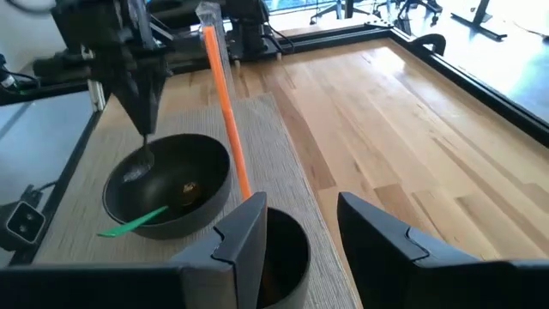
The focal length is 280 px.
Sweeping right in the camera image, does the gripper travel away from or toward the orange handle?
Away from.
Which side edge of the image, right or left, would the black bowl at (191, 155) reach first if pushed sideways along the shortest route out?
Left.
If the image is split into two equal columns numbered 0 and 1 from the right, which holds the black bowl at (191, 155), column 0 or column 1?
Column 1.
